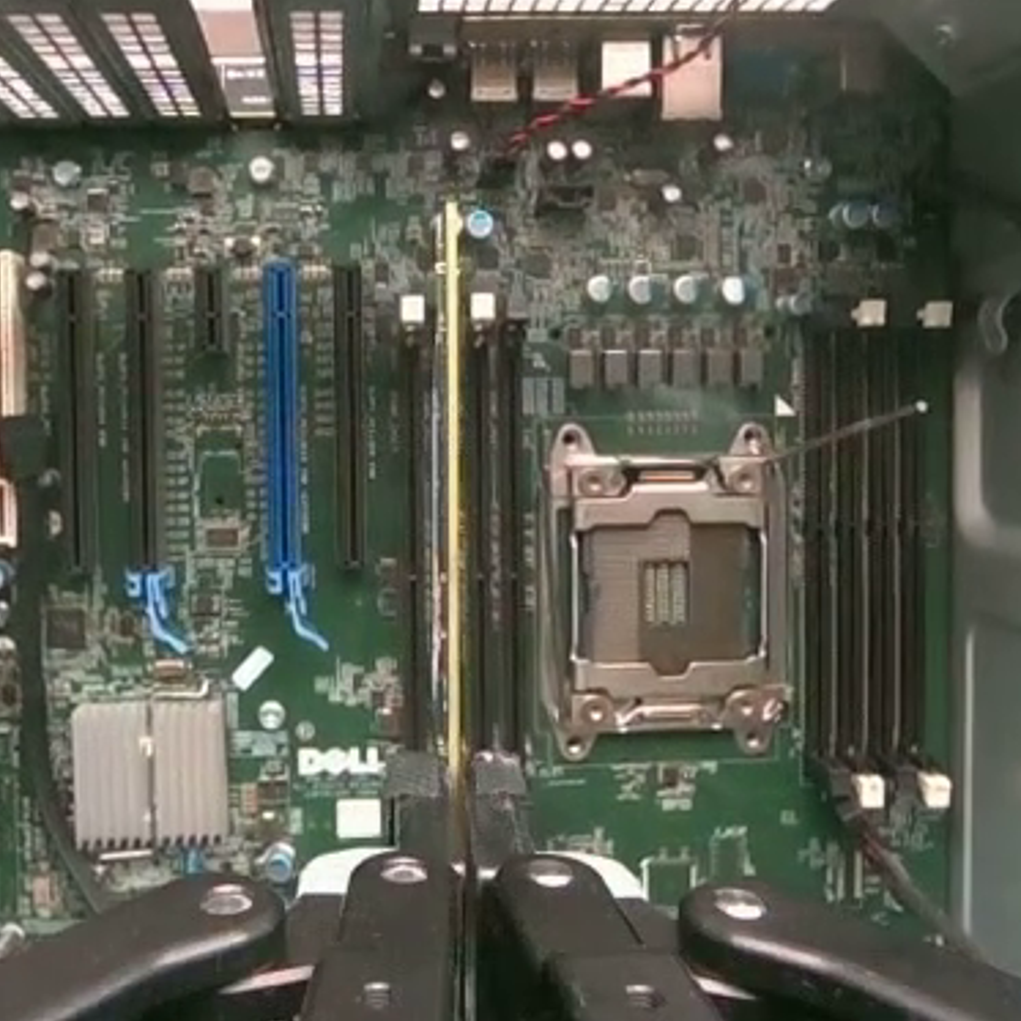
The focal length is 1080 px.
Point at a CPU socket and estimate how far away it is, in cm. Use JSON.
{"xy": [666, 587], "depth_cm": 33.0}
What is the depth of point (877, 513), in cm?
33.1
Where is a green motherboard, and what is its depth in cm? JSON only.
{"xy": [685, 286], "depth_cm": 32.3}
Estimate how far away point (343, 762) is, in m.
0.329
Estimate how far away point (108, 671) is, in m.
0.327
